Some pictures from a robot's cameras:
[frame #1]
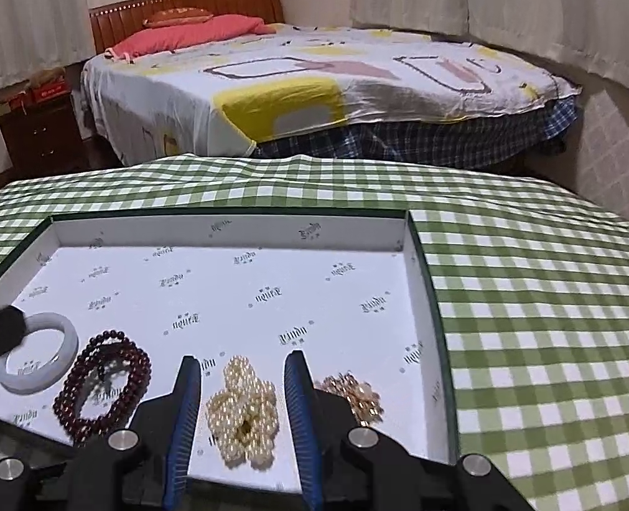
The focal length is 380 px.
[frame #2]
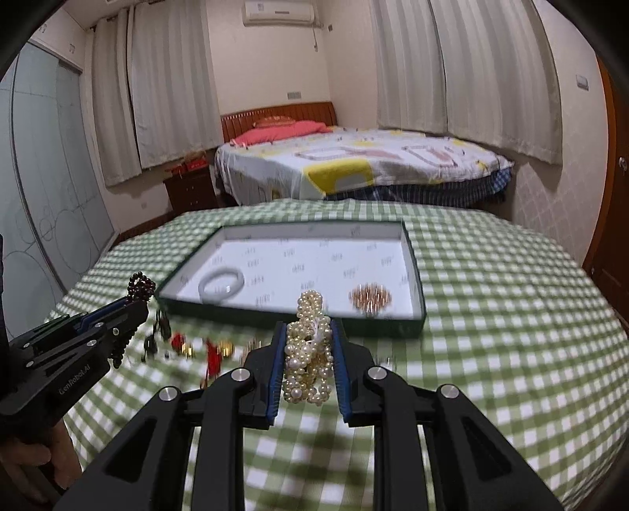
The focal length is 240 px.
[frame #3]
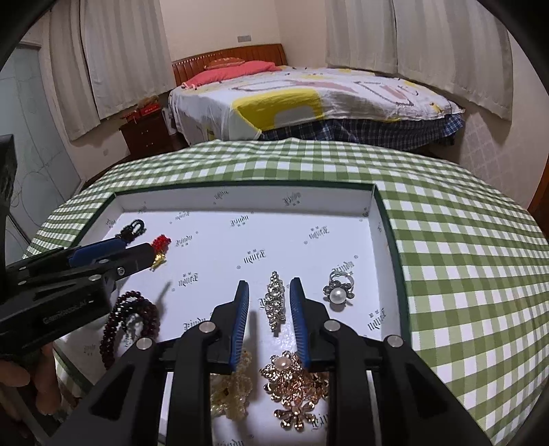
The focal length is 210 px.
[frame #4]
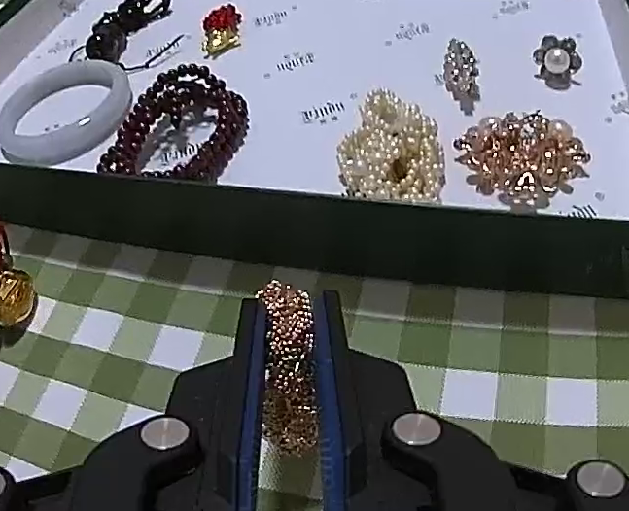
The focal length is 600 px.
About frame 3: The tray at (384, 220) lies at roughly 142mm from the camera.
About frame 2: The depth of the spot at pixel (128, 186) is 1930mm.
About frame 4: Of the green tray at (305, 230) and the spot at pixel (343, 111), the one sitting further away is the spot at pixel (343, 111).
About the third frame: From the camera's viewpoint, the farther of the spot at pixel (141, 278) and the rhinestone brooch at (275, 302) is the spot at pixel (141, 278).
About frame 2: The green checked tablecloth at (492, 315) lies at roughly 217mm from the camera.
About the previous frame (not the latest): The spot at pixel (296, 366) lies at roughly 101mm from the camera.
